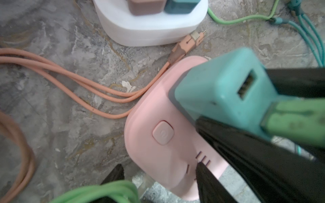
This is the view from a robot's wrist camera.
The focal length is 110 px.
In the wrist view, how should the gripper be shifted to sit in line with the square button seen at (x=162, y=132)? right: 0.3 centimeters / up: 3.0 centimeters
How far does the hand have to reach forward to get level with the square button seen at (x=162, y=132)? 0.7 centimeters
